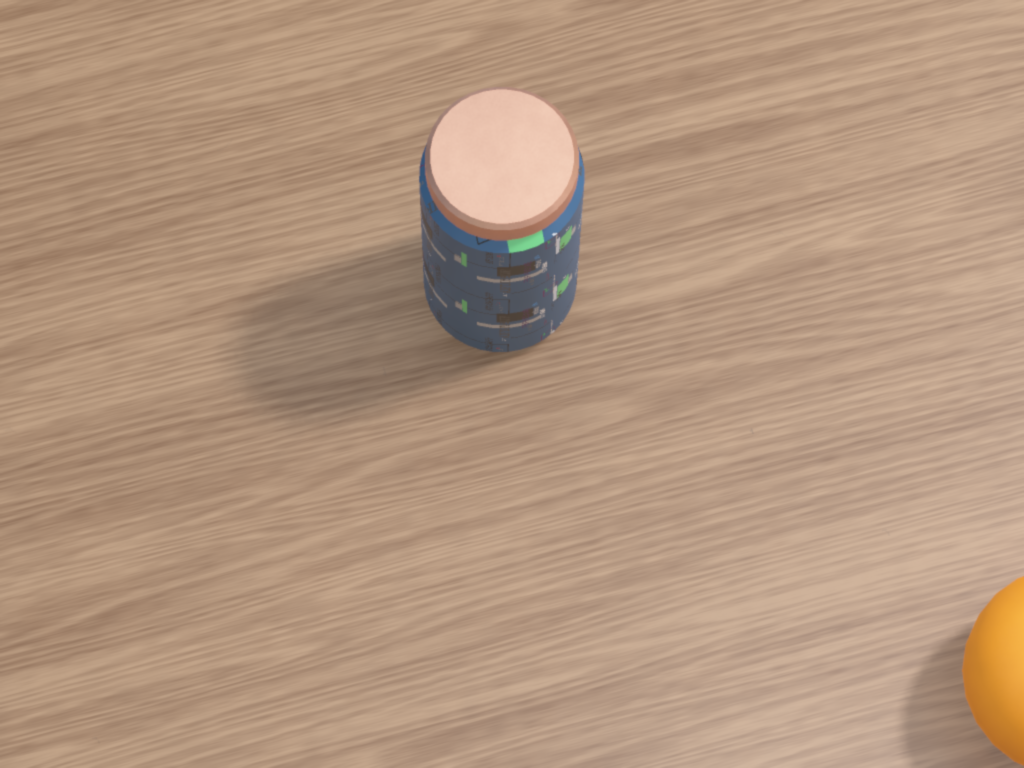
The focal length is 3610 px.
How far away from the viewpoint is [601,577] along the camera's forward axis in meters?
1.466

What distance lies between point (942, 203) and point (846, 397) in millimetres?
96

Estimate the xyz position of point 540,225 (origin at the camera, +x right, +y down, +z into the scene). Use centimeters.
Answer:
(1.1, -6.0, 136.6)

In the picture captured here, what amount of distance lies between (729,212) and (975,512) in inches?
6.43

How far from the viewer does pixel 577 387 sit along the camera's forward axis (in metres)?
1.491

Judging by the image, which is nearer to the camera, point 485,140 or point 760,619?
point 485,140

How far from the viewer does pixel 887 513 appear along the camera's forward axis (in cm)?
147.5

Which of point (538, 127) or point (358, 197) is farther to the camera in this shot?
point (358, 197)

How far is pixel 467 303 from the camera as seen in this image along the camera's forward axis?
144.0 centimetres

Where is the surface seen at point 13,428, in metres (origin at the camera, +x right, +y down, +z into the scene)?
(-0.205, 0.018, 1.483)

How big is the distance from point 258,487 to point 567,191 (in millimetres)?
203

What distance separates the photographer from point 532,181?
1364mm

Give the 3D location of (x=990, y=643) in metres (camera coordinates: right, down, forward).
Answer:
(0.185, 0.100, 1.396)

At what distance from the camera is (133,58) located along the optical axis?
153.5 centimetres

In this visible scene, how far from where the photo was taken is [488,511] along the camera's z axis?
1.474 metres

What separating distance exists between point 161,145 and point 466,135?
7.92 inches

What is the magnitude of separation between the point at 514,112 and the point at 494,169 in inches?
0.96

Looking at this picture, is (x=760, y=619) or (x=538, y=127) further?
(x=760, y=619)

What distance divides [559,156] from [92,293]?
240mm

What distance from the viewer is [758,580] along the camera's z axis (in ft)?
4.809

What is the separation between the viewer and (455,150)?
136.7 centimetres
